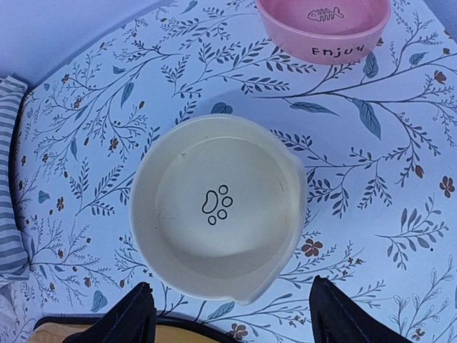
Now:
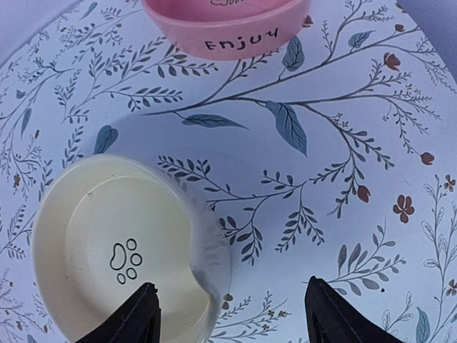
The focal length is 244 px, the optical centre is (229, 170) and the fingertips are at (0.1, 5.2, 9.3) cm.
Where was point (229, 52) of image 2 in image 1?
[327, 58]
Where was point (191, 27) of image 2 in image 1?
[305, 36]
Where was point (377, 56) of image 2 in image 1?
[429, 72]
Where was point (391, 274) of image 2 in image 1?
[438, 237]
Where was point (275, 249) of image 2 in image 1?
[358, 207]
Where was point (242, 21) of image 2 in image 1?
[343, 37]
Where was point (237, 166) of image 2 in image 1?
[332, 142]
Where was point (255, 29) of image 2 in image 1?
[350, 44]
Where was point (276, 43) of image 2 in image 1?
[359, 56]
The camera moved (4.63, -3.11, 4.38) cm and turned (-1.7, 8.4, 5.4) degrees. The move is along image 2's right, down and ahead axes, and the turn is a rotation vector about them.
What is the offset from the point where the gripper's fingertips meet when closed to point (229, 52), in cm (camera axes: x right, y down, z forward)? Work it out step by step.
In image 1: (327, 58)
Lens distortion: too large to triangulate
Estimated depth ~ 14.5 cm
Right of the camera ~ 0.0 cm
Down from the camera ~ -7.6 cm
From the fingertips = (right, down, depth) - fingertips = (0.0, -7.6, 14.5) - (0.1, 5.2, 9.3) = (-0.1, -12.8, 5.2) cm
Between the fingers? no
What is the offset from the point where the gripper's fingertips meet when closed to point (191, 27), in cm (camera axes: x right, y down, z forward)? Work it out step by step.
In image 1: (305, 36)
Lens distortion: too large to triangulate
Estimated depth ~ 12.1 cm
Right of the camera ~ -2.2 cm
Down from the camera ~ -8.1 cm
From the fingertips = (right, down, depth) - fingertips = (-2.2, -8.1, 12.1) - (0.1, 5.2, 9.3) = (-2.3, -13.3, 2.8) cm
Between the fingers? no
